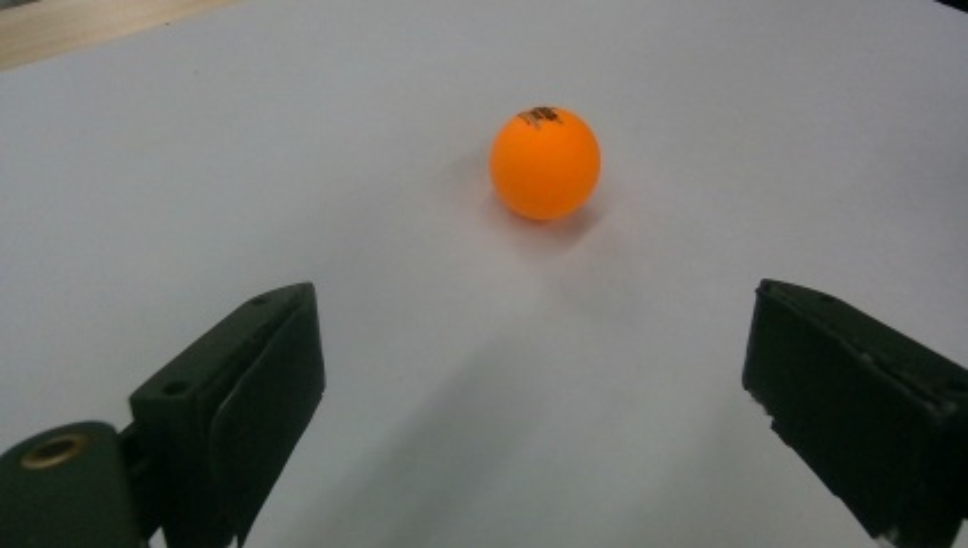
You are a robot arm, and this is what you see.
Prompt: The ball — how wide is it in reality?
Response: 1.5 inches or so.

